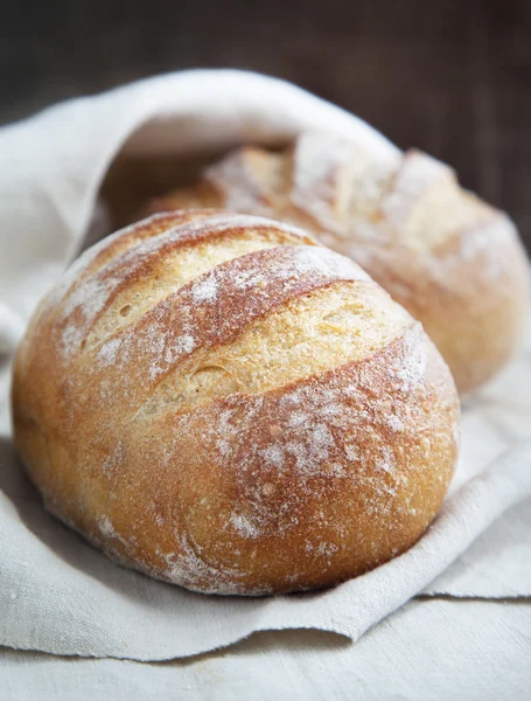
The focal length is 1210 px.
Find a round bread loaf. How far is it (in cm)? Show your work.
Location: (233, 407)
Endpoints: (23, 344), (451, 473)
Apparent size = sqrt((451 - 23)^2 + (473 - 344)^2) = 447 px
True size ≈ 18.0 cm
Distance = focal length * true size / apparent size = 1210 * 18.0 / 447 = 48.7 cm
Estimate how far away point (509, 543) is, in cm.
53.2
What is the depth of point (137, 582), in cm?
49.6
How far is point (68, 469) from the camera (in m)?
0.509
